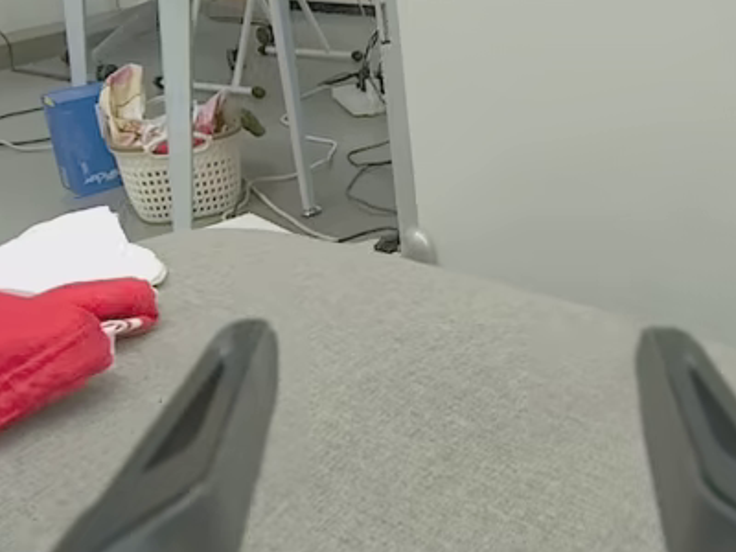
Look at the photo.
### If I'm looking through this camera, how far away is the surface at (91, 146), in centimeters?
The depth is 184.2 centimeters.

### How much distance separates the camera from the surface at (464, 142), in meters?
0.780 meters from the camera.

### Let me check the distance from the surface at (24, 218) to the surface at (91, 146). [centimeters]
About 19.1 centimeters.

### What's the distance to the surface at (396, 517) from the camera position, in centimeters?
Roughly 31.5 centimeters.

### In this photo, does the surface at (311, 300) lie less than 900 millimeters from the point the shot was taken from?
yes

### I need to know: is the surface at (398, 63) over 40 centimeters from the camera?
yes

